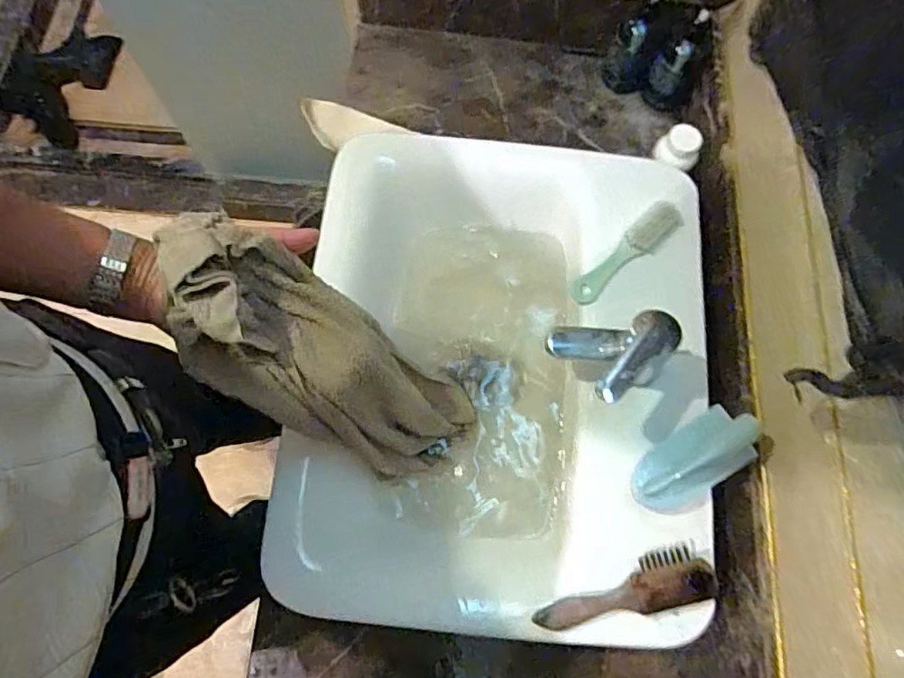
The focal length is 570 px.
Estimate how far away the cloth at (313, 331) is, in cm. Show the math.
Edge pixels: (153, 235), (437, 462)
Physical span parallel to the image plane ≈ 32.8 cm
Apparent span = √((437 - 153)² + (462 - 235)²) = 364 px
Depth = focal length · physical span / apparent span = 570 · 32.8 / 364 = 51.4 cm
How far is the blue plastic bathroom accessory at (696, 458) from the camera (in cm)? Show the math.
Edge pixels: (636, 501), (755, 417)
Physical span parallel to the image plane ≈ 13.9 cm
Apparent span = √((755 - 636)² + (501 - 417)²) = 146 px
Depth = focal length · physical span / apparent span = 570 · 13.9 / 146 = 54.3 cm
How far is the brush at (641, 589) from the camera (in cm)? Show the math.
Edge pixels: (531, 618), (714, 572)
Physical span parallel to the image plane ≈ 17.7 cm
Apparent span = √((714 - 531)² + (618 - 572)²) = 189 px
Depth = focal length · physical span / apparent span = 570 · 17.7 / 189 = 53.4 cm
